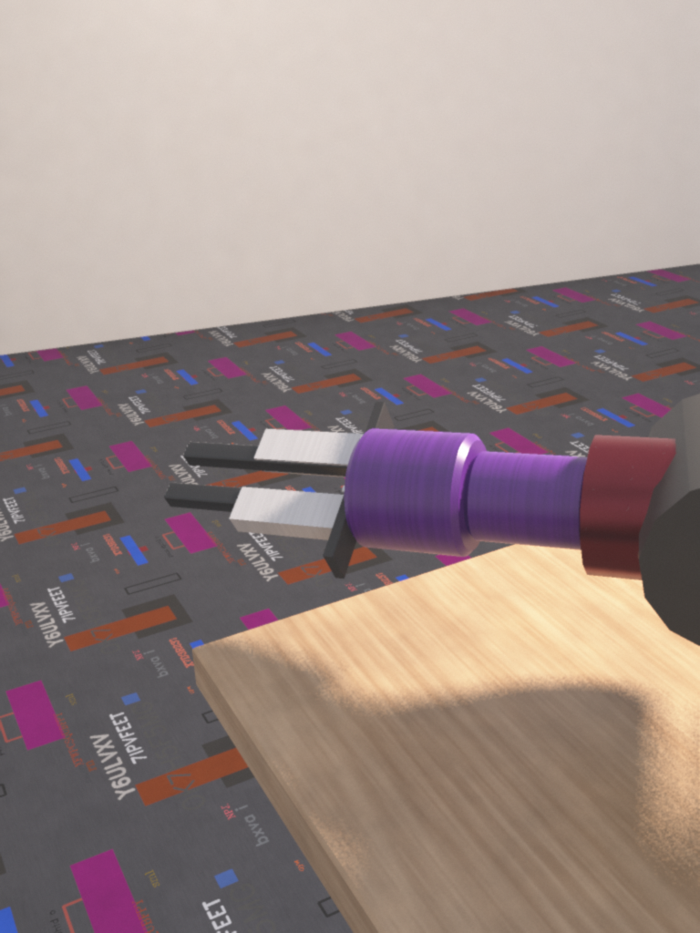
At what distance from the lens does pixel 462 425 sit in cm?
248.7

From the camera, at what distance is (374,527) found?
1.818ft

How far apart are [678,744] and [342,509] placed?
0.689 ft

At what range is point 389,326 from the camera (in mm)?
3124

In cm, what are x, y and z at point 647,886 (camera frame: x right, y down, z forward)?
(12.8, 18.1, 45.1)

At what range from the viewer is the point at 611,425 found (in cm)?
245.9

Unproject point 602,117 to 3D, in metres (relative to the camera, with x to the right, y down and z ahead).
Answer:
(0.791, -1.090, 3.270)

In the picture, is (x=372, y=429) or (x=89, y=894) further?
(x=89, y=894)

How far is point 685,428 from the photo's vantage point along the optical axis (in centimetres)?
51.0

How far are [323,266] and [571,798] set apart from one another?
2806 mm

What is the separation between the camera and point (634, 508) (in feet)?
1.616

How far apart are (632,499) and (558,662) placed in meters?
0.137

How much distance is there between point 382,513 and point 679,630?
0.158 m

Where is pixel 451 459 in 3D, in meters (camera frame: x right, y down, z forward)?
(0.052, -0.004, 0.537)

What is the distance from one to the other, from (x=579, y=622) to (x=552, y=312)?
2674mm

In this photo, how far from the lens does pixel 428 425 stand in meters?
2.492

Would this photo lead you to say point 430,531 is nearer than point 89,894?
Yes

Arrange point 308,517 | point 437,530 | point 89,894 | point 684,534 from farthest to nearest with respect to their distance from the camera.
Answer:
point 89,894 → point 308,517 → point 437,530 → point 684,534

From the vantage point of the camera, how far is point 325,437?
607mm

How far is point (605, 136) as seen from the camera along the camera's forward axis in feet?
10.826

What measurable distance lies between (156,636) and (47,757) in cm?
30.8

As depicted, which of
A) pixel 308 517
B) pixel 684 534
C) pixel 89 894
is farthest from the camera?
pixel 89 894

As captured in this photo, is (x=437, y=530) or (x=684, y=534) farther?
(x=437, y=530)
